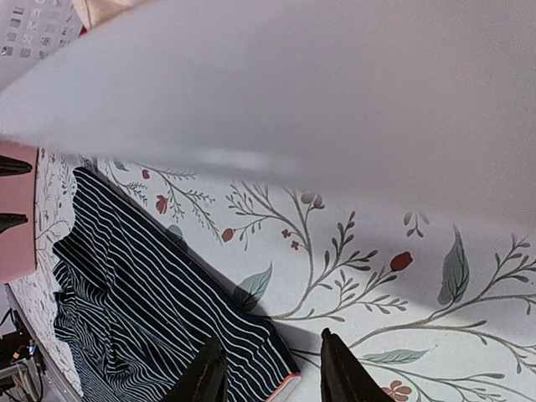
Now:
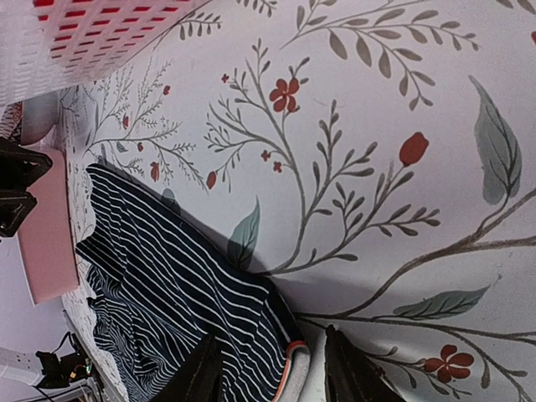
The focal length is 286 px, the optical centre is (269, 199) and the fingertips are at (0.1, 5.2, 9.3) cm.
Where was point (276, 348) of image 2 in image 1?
[272, 374]
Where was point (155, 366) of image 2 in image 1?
[126, 367]
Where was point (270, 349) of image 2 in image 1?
[263, 373]
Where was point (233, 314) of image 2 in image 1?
[232, 343]
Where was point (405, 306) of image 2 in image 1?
[372, 354]
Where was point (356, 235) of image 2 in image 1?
[347, 306]
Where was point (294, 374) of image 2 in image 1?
[282, 392]
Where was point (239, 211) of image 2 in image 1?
[251, 267]
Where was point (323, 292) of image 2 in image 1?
[314, 337]
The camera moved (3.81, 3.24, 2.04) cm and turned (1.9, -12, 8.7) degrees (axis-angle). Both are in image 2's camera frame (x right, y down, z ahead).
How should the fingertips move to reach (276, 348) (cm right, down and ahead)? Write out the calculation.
Match in image 1: (272, 374)
Lens distortion: large, but it has little effect on this depth
With the camera's turn undone = (272, 374) rotated by (-1.9, 12, -8.7) degrees = (363, 386)
Shift in x = 363 - 276 = 87 px
Pixels from centre = 363 - 269 = 94 px
Depth = (focal length · move right - pixels from centre · move ahead) / shift = (286 · 3.81 - 94 · 2.04) / 87 = (1089.66 - 191.76) / 87 = 897.9 / 87 = 10.3 cm
Right of the camera ≈ 0.3 cm
Down from the camera ≈ 5.9 cm
From the fingertips = (right, down, depth) - fingertips = (0.3, 5.9, 10.3) - (0.1, 5.2, 9.3) = (0.2, 0.7, 1.0) cm
Between the fingers? maybe
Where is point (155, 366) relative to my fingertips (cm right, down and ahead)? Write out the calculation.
Match in image 1: (126, 367)
Lens distortion: large, but it has little effect on this depth
With the camera's turn undone = (126, 367) rotated by (-1.9, 12, -8.7) degrees = (218, 382)
Shift in x = 218 - 155 = 63 px
Pixels from centre = 218 - 269 = -51 px
Depth = (focal length · move right - pixels from centre · move ahead) / shift = (286 · 3.81 - (-51) · 2.04) / 63 = (1089.66 - (-104.04)) / 63 = 1193.7 / 63 = 18.9 cm
Right of the camera ≈ -9.1 cm
Down from the camera ≈ 13.3 cm
From the fingertips = (right, down, depth) - fingertips = (-9.1, 13.3, 18.9) - (0.1, 5.2, 9.3) = (-9.2, 8.1, 9.6) cm
Between the fingers? no
